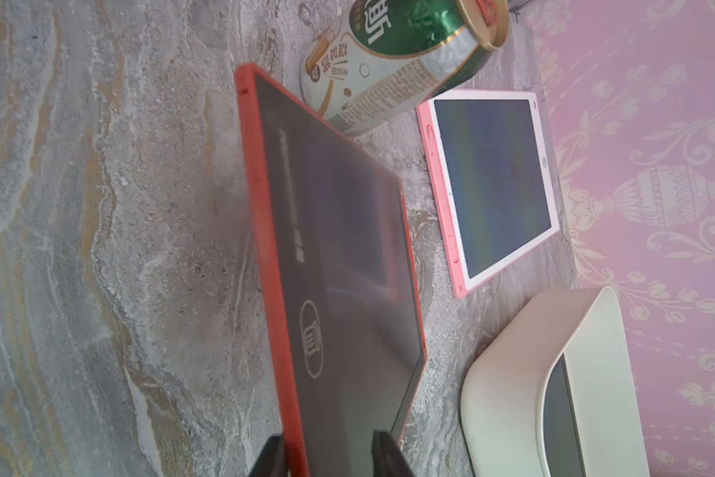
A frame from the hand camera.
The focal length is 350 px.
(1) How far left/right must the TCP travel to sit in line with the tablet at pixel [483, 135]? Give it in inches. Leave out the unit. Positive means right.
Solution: 7
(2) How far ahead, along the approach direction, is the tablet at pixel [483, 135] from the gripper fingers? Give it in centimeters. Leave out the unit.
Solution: 34
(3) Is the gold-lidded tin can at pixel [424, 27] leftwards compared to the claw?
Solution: no
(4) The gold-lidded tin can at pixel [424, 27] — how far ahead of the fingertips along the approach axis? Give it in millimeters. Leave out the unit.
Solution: 126
